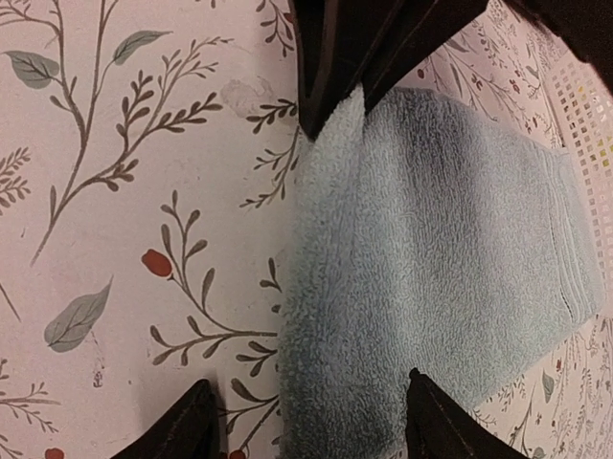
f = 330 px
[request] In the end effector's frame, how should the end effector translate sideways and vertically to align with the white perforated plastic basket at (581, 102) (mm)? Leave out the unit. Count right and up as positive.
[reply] 283, 103
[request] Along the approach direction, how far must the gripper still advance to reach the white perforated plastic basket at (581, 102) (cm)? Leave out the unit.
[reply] 20.7
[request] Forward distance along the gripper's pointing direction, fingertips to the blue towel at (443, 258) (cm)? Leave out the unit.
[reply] 6.2
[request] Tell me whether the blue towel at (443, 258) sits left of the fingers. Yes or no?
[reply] No
